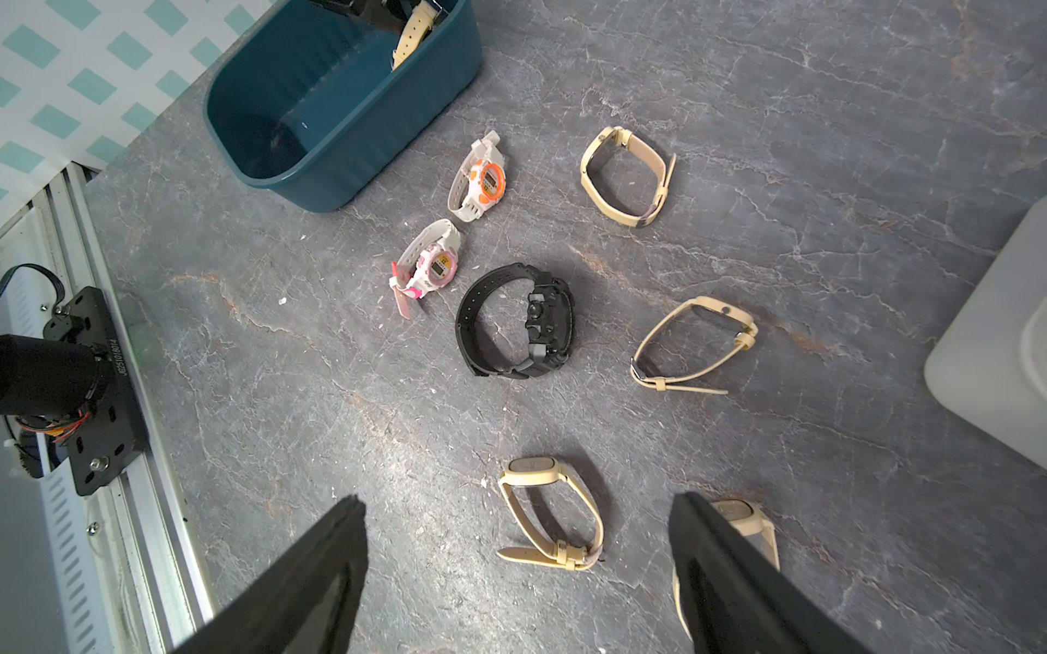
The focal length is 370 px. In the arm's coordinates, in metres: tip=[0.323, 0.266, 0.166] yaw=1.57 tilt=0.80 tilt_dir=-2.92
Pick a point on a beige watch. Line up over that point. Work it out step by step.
Beige watch: at (552, 521)
Going straight down, the gripper lands at: (565, 479)
Error right in the picture ≈ -0.012 m
Error up in the picture ≈ -0.026 m
Picture right, in the arm's axes = (cos(yaw), sin(yaw)) = (cos(1.57), sin(1.57)) = (0.001, 1.000)
Picture up, in the arm's axes = (-sin(yaw), cos(yaw)) = (-1.000, 0.001)
Move = error right × picture right + error up × picture up = -0.012 × (0.001, 1.000) + (-0.026) × (-1.000, 0.001) = (0.026, -0.012) m
Target = tip + move = (0.323, 0.266) + (0.026, -0.012) = (0.349, 0.254) m
Distance to move = √(0.026² + (-0.012)²) = 0.029 m
Already lined up (within 0.02 m)? 0.029 ≥ 0.02, so no
